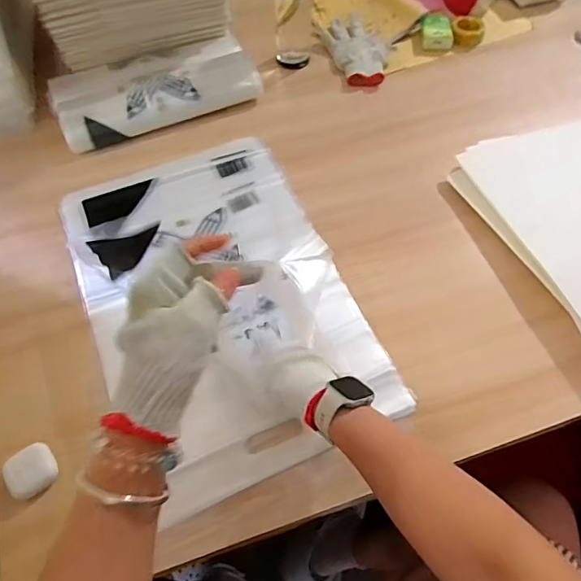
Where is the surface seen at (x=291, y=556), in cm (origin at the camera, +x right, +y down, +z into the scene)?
(0.2, 49.7, 85.7)

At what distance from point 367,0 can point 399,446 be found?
954mm

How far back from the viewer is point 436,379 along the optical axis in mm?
570

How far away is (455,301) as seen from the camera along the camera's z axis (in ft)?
2.087

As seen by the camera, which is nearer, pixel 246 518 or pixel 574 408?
pixel 246 518

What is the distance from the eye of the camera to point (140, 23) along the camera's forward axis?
2.733 ft

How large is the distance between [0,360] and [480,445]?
22.84 inches

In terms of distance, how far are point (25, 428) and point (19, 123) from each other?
55.3cm

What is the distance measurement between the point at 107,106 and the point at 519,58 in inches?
31.05

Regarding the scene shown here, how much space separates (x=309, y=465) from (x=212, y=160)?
19.68 inches

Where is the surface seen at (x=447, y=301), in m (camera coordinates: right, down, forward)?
(0.218, 0.015, 0.639)

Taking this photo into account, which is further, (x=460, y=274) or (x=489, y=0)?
(x=489, y=0)

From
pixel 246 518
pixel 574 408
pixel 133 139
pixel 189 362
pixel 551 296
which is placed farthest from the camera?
pixel 133 139

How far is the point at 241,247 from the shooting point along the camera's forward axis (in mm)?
652

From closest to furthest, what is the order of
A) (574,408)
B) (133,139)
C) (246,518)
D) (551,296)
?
(246,518) < (574,408) < (551,296) < (133,139)

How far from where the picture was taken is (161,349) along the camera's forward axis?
285 mm

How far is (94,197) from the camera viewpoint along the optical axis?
720 millimetres

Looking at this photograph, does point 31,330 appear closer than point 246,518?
No

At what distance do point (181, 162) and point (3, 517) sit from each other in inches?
21.17

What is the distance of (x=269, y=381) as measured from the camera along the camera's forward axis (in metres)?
0.477

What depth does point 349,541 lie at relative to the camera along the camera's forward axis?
0.845 m

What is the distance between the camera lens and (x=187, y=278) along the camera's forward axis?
0.315 m

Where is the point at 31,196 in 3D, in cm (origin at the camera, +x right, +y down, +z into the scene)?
(-40.0, -14.5, 70.8)
